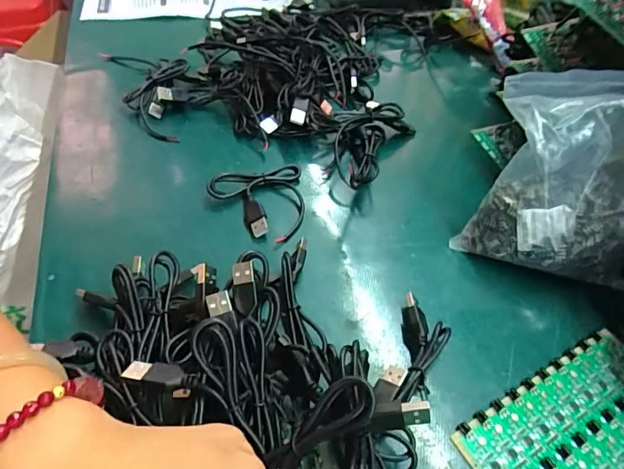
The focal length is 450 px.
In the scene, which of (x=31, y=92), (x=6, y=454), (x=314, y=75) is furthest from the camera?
(x=31, y=92)

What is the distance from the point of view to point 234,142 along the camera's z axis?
0.42m

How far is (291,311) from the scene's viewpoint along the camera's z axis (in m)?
0.30

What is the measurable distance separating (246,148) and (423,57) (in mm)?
295

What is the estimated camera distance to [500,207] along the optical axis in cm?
32.4

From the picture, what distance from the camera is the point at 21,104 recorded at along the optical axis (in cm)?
64.3

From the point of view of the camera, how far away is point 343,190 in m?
0.39

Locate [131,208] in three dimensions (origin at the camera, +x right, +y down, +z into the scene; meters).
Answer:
(-0.143, -0.021, 0.357)

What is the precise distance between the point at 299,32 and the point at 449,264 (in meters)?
0.26

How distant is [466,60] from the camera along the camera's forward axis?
22.63 inches

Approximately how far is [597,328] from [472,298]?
83 mm

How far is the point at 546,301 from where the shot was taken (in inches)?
12.90

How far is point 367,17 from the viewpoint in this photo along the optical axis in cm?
57.6

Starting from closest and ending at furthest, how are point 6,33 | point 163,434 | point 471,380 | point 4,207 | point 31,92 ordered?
point 163,434
point 471,380
point 4,207
point 31,92
point 6,33

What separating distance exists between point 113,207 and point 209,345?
0.571 feet

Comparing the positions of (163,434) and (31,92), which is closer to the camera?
(163,434)

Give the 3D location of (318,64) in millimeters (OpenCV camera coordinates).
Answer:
(7, -166, 441)

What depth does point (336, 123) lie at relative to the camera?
40.7cm

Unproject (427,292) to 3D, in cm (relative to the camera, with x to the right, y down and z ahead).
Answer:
(8.3, 4.2, 32.3)

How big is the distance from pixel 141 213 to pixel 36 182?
315 millimetres

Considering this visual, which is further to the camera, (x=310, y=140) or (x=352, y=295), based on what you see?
(x=310, y=140)

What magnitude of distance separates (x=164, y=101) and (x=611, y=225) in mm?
384

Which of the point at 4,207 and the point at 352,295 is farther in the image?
the point at 4,207
